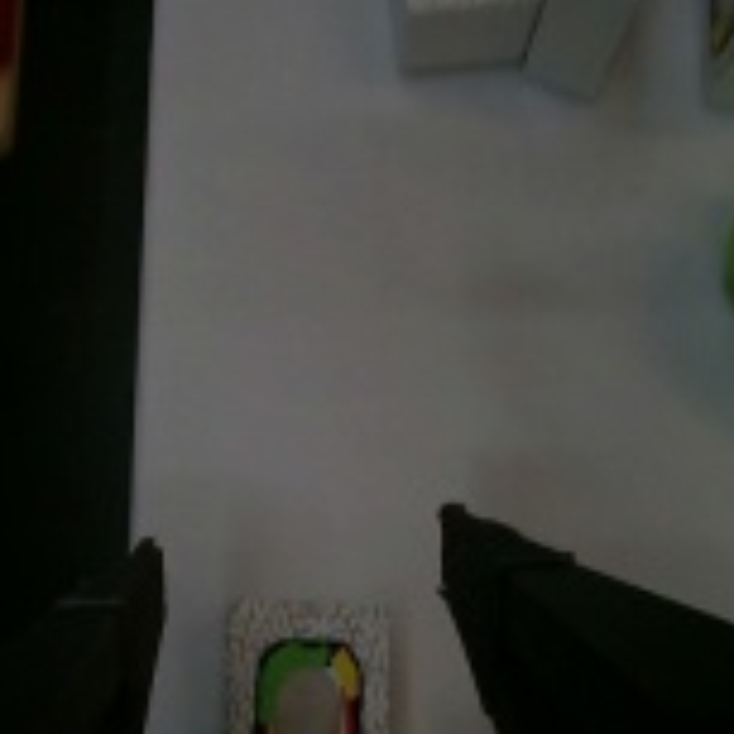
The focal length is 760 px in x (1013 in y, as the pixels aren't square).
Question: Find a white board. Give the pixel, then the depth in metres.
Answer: 347,304, 0.279 meters

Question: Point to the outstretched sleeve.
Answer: Not found.

